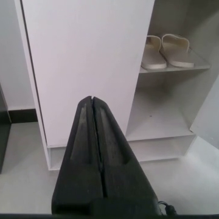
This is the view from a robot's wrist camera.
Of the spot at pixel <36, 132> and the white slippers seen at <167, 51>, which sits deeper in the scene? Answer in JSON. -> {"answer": "spot at pixel <36, 132>"}
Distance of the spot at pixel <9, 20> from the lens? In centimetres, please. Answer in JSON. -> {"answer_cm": 57.5}
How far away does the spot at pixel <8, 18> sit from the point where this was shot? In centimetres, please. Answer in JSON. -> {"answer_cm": 57.2}
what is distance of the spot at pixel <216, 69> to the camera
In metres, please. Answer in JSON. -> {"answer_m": 0.582}
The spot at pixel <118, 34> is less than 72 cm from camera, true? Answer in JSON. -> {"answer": true}
